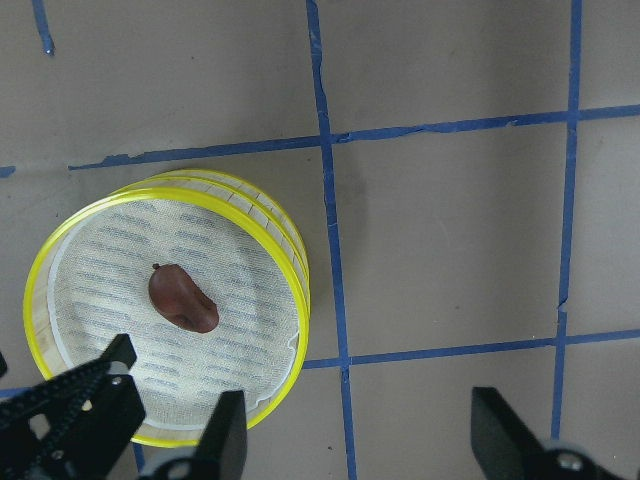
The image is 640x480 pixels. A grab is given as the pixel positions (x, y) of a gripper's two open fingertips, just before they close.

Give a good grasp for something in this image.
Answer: [[158, 324], [207, 280]]

